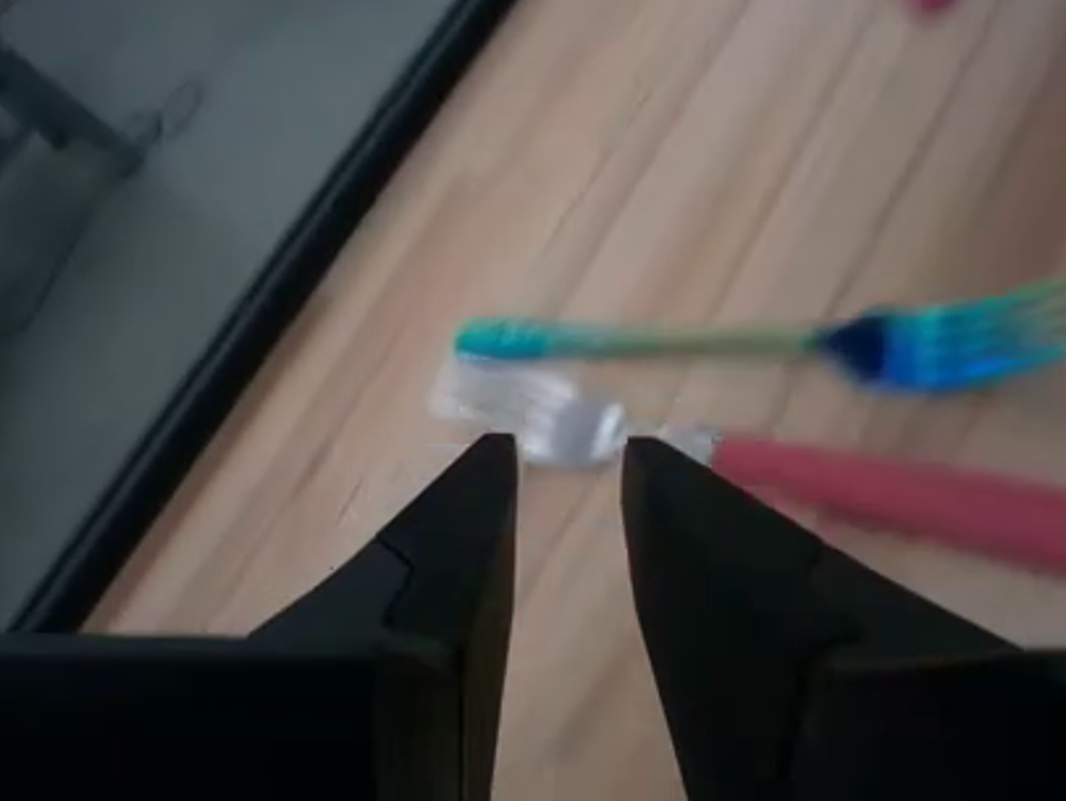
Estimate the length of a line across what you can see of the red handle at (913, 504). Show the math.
True span ~ 1.9 cm
Edges: (907, 531), (924, 462)
Span in pixels = sqrt((924 - 907)**2 + (531 - 462)**2) = 71 px
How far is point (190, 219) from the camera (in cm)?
222.7
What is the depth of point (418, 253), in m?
0.373
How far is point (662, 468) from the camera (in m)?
0.094
